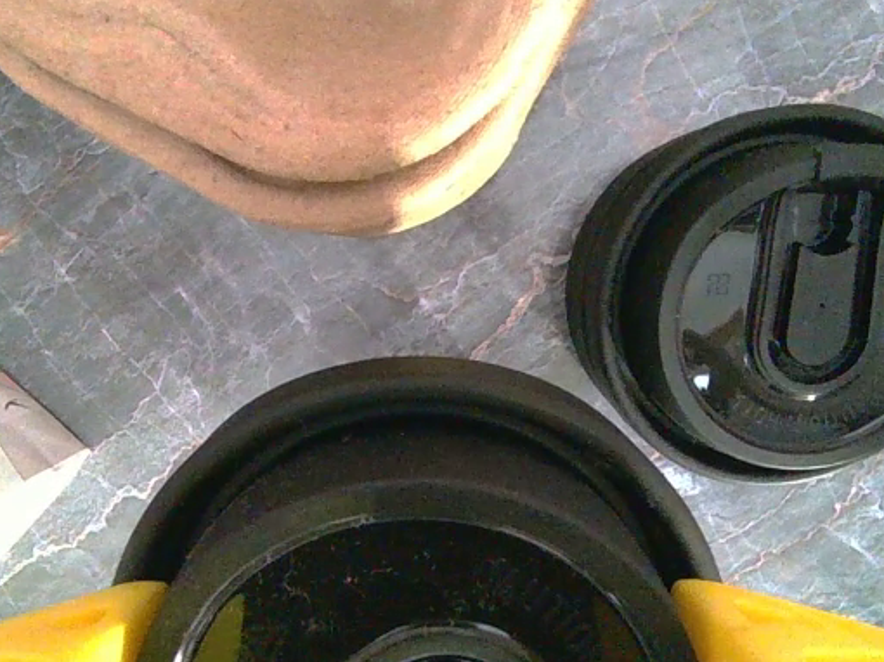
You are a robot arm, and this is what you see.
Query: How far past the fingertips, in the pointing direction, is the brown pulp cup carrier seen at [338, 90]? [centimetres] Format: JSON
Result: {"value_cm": 4.0}
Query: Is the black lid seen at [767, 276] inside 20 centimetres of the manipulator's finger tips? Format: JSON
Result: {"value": true}
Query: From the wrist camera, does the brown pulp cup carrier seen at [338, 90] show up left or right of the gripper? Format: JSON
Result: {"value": "left"}
